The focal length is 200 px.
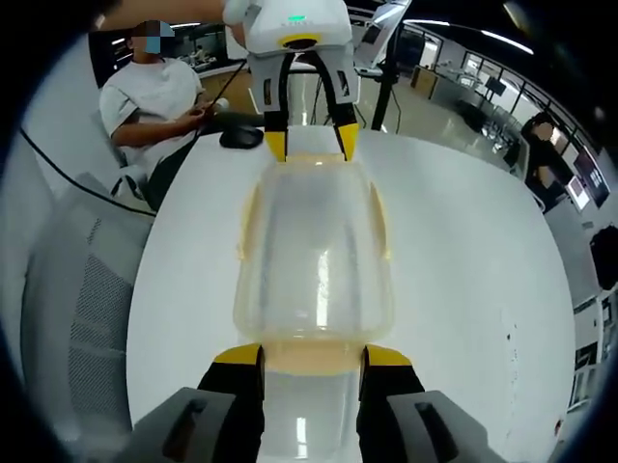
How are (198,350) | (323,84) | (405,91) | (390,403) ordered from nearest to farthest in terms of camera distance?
(390,403) < (323,84) < (198,350) < (405,91)

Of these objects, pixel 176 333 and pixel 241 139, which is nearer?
pixel 176 333

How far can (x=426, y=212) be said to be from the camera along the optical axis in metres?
0.296

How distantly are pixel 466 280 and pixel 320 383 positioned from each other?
0.250 metres

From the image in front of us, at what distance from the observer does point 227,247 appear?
251 mm

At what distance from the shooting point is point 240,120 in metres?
0.671

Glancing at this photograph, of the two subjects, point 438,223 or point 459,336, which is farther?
point 438,223

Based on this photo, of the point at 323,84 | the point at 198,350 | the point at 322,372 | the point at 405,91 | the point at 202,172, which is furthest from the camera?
the point at 405,91

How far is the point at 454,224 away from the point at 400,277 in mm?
164

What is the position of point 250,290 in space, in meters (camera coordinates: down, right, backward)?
(0.047, -0.064, -0.207)

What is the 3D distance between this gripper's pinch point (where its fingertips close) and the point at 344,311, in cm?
5.5

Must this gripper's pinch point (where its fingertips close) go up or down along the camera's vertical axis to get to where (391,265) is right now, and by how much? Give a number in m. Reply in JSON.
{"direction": "up", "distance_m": 0.031}

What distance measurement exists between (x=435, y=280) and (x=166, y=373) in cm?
36.8

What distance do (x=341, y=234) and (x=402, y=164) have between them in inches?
10.35

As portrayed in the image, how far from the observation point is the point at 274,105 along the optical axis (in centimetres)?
15.5

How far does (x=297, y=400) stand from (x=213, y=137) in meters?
0.522

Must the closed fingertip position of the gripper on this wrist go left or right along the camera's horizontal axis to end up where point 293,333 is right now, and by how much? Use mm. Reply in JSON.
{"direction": "left", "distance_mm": 27}

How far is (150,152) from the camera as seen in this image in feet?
1.657

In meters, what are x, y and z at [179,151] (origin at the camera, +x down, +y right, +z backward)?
(-0.329, -0.453, -0.538)

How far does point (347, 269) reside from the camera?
19.5cm

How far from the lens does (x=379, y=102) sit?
1.670 feet

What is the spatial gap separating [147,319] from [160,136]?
2.228 feet

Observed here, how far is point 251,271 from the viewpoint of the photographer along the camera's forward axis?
0.217m

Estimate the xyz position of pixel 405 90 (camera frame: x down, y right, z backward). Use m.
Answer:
(-3.299, 1.979, -2.977)

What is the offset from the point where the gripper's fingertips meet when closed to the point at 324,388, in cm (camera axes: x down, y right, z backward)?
(9.1, 0.3, -4.6)

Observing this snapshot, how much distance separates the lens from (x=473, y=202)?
0.324m

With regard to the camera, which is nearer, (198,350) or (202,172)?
(198,350)
